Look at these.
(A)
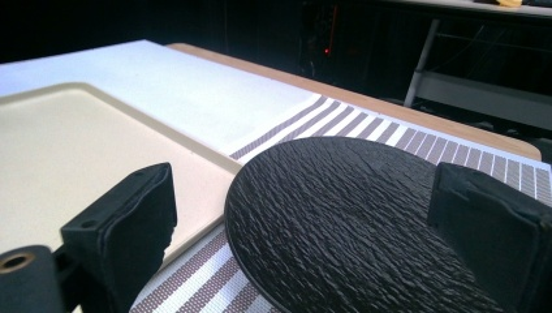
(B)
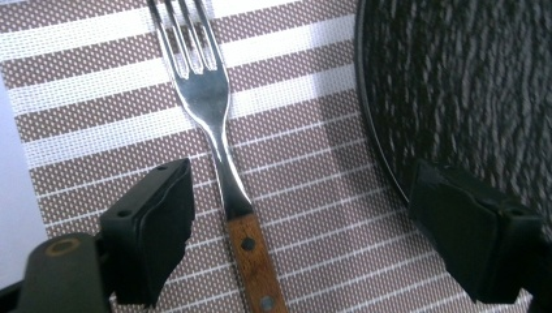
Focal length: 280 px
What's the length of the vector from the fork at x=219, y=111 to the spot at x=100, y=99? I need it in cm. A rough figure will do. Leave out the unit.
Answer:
5
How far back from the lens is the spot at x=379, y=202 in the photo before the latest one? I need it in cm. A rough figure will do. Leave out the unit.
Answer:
25
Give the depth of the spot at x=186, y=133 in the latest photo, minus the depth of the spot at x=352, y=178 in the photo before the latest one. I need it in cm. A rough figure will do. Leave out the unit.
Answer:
-15
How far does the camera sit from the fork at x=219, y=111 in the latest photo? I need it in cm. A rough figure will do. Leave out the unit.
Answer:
12
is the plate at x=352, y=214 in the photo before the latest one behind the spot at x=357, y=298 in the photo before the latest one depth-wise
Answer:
yes
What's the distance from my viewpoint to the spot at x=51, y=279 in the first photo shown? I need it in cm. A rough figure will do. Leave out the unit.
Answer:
5
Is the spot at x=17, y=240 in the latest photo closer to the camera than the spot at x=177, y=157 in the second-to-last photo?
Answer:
yes
